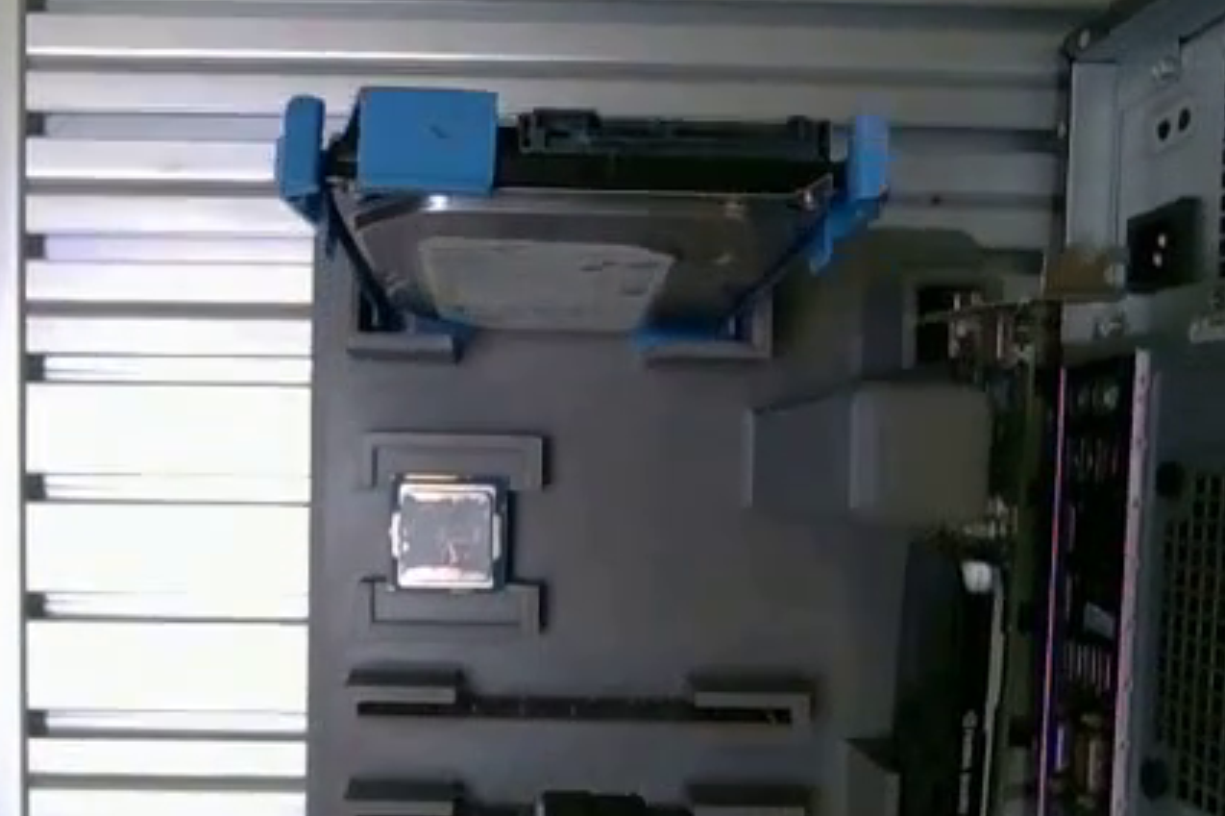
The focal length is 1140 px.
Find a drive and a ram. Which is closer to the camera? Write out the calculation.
Drive: at (569, 252), depth ~ 25.5 cm
Ram: at (598, 707), depth ~ 36.8 cm
Comparison: 25.5 < 36.8
Answer: drive
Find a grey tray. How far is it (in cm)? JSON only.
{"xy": [655, 508], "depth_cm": 36.8}
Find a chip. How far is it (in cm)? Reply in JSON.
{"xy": [448, 537], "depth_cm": 35.7}
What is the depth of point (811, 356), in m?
0.37
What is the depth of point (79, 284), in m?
0.37
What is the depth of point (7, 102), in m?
0.37
